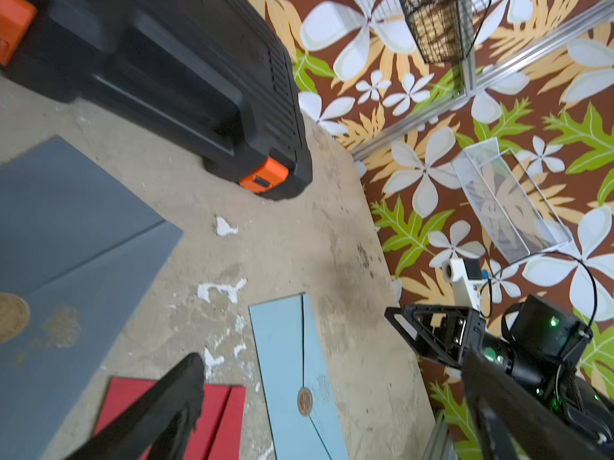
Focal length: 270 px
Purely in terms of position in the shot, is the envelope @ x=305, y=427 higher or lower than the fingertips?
Lower

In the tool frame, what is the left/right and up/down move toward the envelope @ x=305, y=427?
3.4 cm to the left, then 24.1 cm down

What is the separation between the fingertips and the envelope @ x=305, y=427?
Approximately 26.4 cm

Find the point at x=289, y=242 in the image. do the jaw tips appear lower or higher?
Lower

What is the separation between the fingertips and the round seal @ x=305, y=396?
Approximately 26.6 cm

